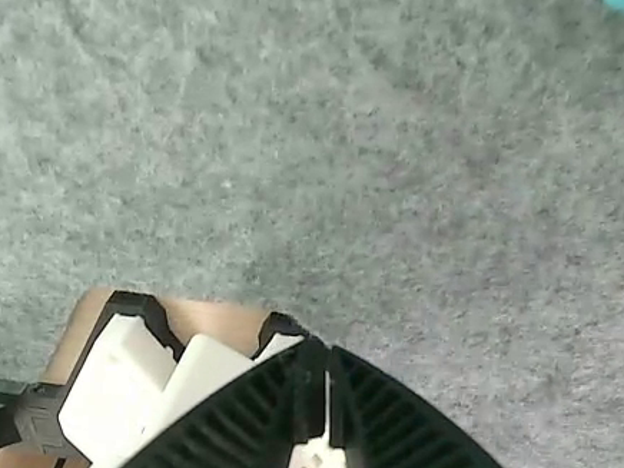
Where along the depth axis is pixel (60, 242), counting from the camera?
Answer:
Somewhere near 213 millimeters.
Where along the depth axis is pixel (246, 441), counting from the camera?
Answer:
Somewhere near 101 millimeters.
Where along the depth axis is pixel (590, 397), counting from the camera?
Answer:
Somewhere near 201 millimeters.
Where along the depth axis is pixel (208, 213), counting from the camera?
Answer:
Somewhere near 195 millimeters.
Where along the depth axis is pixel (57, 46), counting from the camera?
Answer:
Somewhere near 176 millimeters.
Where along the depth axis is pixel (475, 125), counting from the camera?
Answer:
Somewhere near 161 millimeters.
